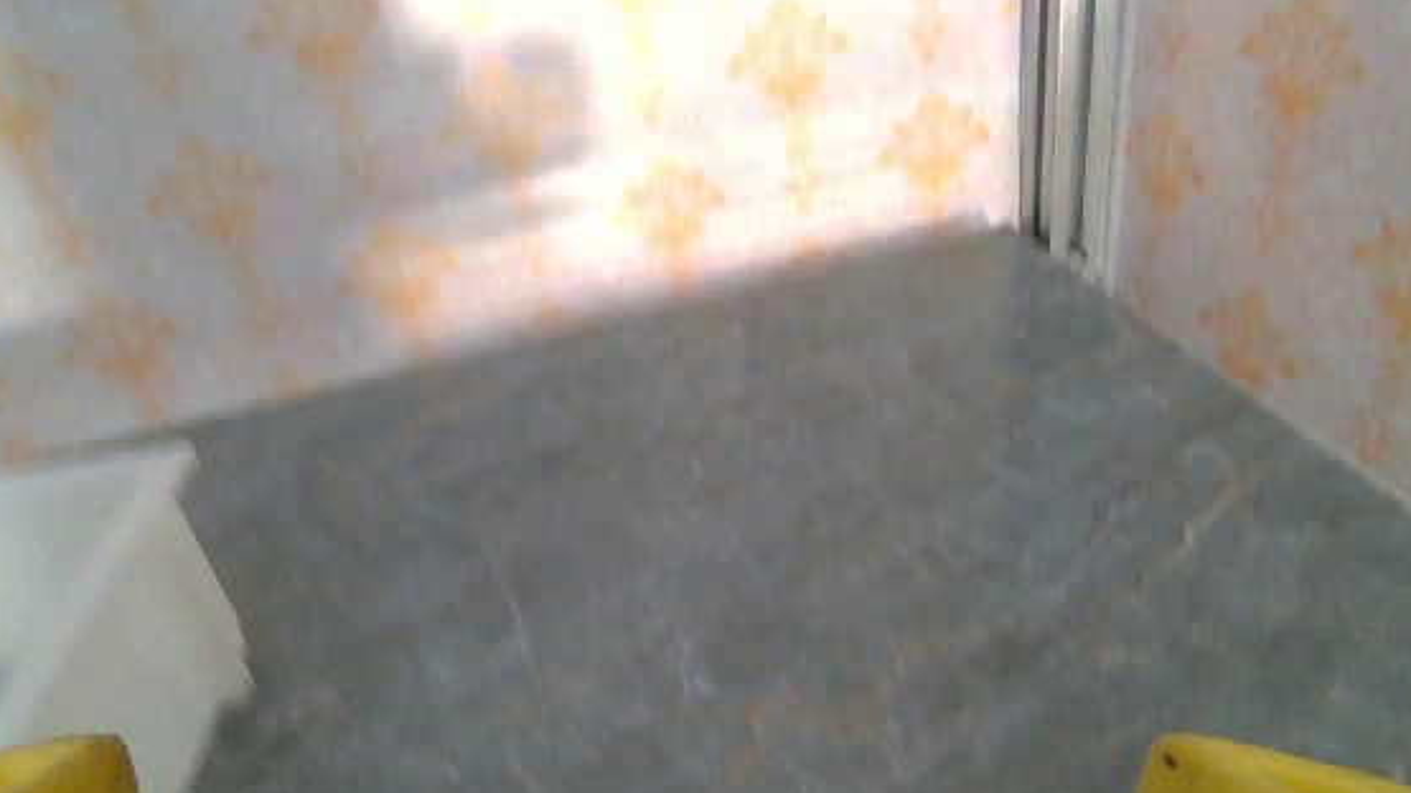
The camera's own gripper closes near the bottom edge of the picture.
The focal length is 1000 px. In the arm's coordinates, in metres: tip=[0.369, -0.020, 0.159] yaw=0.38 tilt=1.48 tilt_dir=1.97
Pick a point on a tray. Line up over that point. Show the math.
Tray: at (1, 611)
Where the gripper would land: below the image
Error right in the image ≈ -0.232 m
Error up in the image ≈ 0.179 m
Image right, in the arm's axes = (cos(yaw), sin(yaw)) = (cos(0.38), sin(0.38)) = (0.929, 0.371)
Image up, in the arm's axes = (-sin(yaw), cos(yaw)) = (-0.371, 0.929)
Move = error right × image right + error up × image up = -0.232 × (0.929, 0.371) + 0.179 × (-0.371, 0.929) = (-0.282, 0.080) m
New position = tip + move = (0.369, -0.020) + (-0.282, 0.080) = (0.087, 0.060) m
Length of the move = √((-0.282)² + 0.080²) = 0.293 m
Lined up already (within 0.02 m)? 0.293 ≥ 0.02, so no
